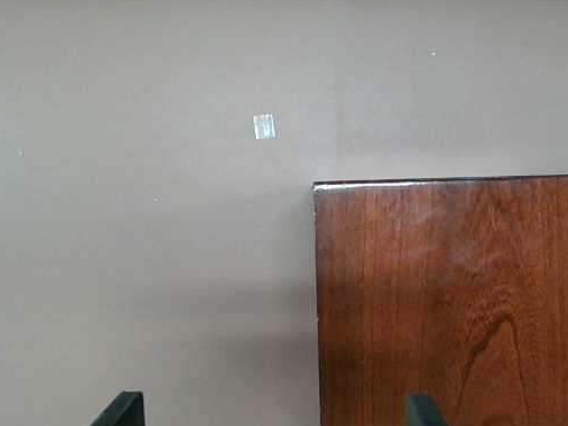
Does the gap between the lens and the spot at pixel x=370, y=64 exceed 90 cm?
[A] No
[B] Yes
A
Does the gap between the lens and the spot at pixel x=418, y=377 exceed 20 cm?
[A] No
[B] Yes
B
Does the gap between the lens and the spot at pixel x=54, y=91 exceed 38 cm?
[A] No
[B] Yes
B
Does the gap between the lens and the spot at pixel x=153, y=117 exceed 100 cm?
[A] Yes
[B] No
B
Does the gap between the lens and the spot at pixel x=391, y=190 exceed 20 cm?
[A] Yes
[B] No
A
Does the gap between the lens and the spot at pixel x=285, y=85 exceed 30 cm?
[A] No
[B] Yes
B
